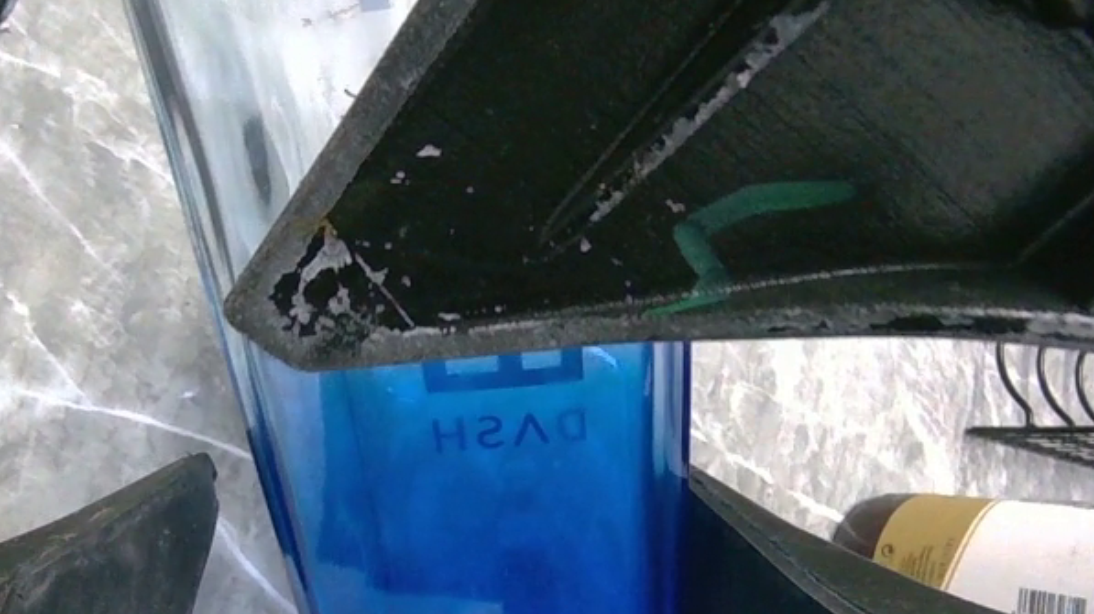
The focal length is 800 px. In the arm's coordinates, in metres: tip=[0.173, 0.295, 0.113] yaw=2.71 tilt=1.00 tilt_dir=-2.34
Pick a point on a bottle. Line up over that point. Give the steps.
Bottle: pixel (1085, 569)
Where the gripper would land: (430, 481)
Gap right in the image ≈ 0.243 m
Gap up in the image ≈ -0.038 m
Image right, in the arm's axes = (cos(yaw), sin(yaw)) = (cos(2.71), sin(2.71)) = (-0.908, 0.418)
Image up, in the arm's axes = (-sin(yaw), cos(yaw)) = (-0.418, -0.908)
Move = gap right × image right + gap up × image up = 0.243 × (-0.908, 0.418) + (-0.038) × (-0.418, -0.908) = (-0.205, 0.136) m
Target = tip + move = (0.173, 0.295) + (-0.205, 0.136) = (-0.032, 0.431) m
Length of the move = √((-0.205)² + 0.136²) = 0.246 m
Already lined up (within 0.02 m)? 0.246 ≥ 0.02, so no
